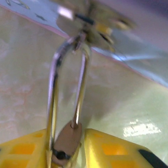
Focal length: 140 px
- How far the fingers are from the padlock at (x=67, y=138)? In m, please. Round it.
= 0.01
